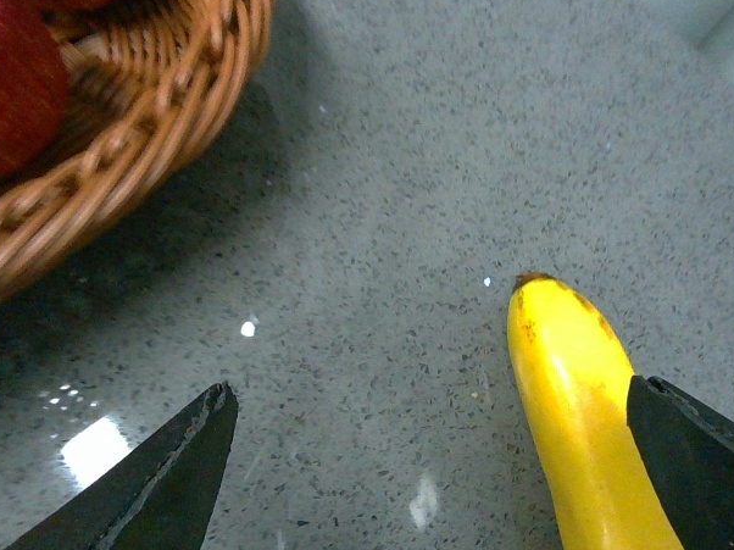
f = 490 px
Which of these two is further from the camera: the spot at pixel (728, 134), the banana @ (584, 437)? The spot at pixel (728, 134)
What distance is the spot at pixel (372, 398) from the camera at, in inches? 7.1 inches
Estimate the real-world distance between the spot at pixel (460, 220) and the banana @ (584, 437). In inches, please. 4.1 inches
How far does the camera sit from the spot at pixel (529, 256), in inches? 8.3 inches
